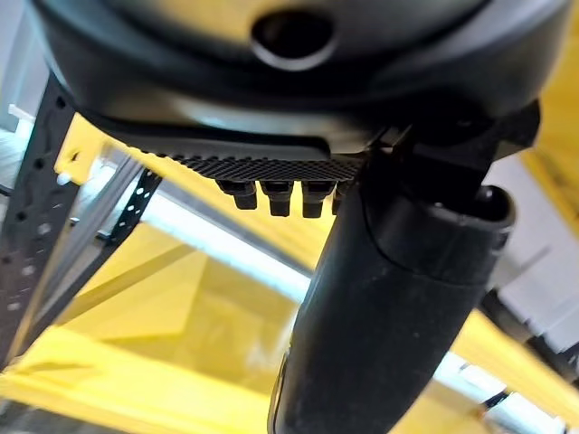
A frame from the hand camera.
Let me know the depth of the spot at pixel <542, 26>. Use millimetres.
Depth: 44 millimetres.
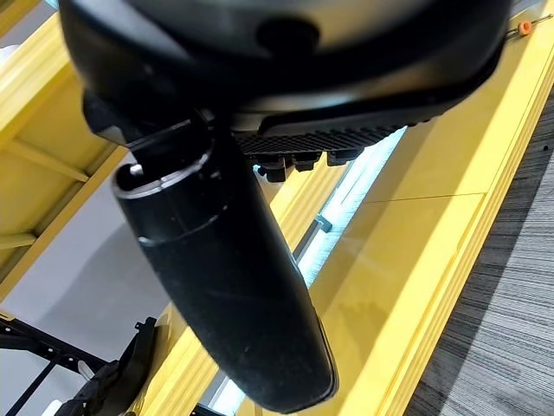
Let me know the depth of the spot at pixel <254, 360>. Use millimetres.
Depth: 75 millimetres.
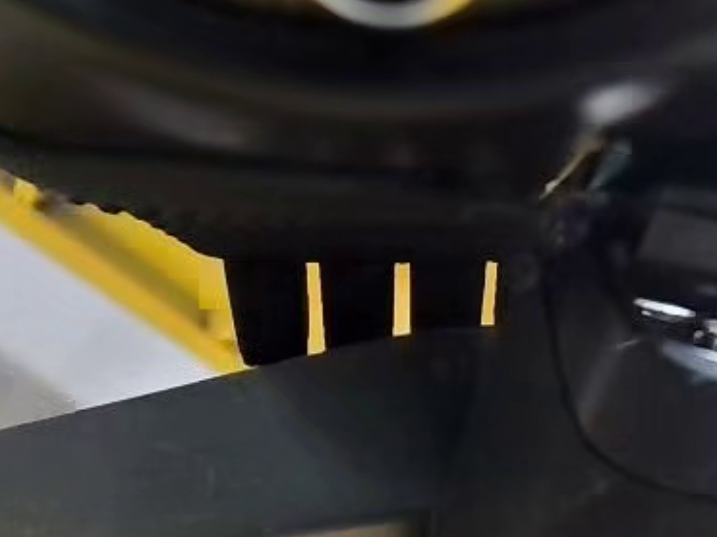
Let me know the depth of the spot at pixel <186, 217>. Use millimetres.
Depth: 75 millimetres.
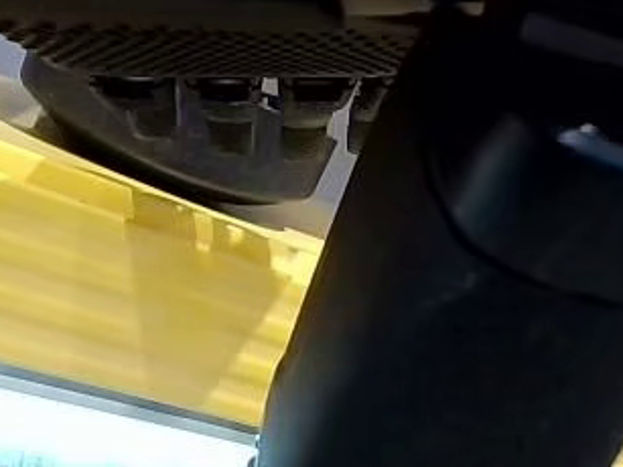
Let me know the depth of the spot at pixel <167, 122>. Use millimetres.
Depth: 129 millimetres.
